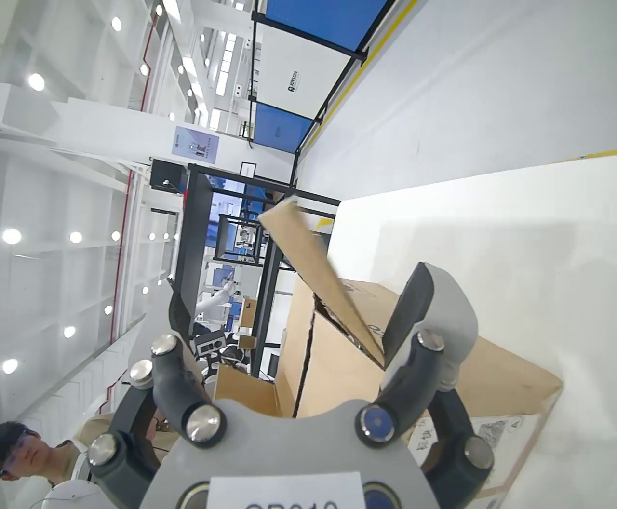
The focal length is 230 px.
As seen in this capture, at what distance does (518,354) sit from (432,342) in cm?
21.3

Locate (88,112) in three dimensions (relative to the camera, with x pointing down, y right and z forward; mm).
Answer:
(-2088, -3061, 3107)

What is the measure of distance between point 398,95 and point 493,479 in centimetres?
213.5

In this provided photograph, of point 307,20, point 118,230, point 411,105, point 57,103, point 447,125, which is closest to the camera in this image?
point 447,125

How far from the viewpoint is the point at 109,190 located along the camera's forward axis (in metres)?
4.530

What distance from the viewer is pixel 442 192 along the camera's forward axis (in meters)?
0.324

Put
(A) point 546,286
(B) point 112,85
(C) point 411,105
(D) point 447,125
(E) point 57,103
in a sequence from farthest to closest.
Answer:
(B) point 112,85 → (E) point 57,103 → (C) point 411,105 → (D) point 447,125 → (A) point 546,286

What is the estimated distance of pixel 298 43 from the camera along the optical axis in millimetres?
2317

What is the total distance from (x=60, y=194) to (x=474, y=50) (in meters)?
5.303

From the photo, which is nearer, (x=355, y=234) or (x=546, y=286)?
(x=546, y=286)

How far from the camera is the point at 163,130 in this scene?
3.486 m

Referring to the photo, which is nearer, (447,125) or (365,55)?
(447,125)

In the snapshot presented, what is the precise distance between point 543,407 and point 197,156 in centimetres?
434.6

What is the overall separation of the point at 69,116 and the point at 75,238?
6.563 feet

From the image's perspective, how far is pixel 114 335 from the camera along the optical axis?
475.6 cm

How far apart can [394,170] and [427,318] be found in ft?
5.601

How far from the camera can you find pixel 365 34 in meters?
2.114

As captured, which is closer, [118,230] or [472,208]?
[472,208]

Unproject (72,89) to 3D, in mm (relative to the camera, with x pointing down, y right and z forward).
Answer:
(-2384, -3256, 2981)

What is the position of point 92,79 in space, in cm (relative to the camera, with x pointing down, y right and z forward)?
(-266.7, -313.2, 317.6)

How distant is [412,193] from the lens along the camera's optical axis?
39.4cm

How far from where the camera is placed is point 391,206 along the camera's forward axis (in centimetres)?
45.3

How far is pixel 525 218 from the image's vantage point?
211 millimetres
